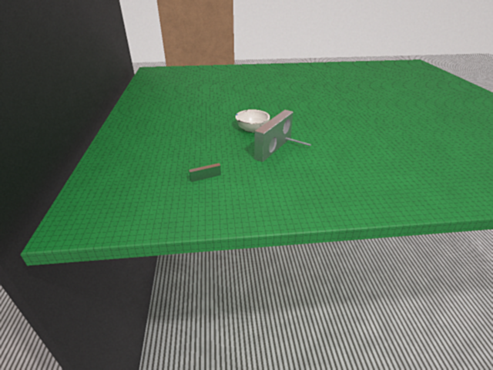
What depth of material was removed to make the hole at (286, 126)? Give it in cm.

around 0.9cm

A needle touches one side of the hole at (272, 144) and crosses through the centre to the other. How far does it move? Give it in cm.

around 3.6cm

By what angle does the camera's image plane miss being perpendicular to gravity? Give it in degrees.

around 54 deg

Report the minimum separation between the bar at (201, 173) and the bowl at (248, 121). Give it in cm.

around 18.9cm

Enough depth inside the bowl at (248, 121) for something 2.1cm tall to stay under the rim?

yes

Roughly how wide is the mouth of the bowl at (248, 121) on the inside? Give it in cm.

around 8.3cm

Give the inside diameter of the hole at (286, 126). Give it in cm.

around 3.6cm

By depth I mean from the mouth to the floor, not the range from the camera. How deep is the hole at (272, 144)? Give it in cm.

around 0.5cm

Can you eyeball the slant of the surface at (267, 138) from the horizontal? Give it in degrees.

around 87 deg

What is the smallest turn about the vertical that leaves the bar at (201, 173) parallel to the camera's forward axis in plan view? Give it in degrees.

around 66 deg

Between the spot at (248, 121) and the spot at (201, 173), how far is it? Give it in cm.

around 29.4cm

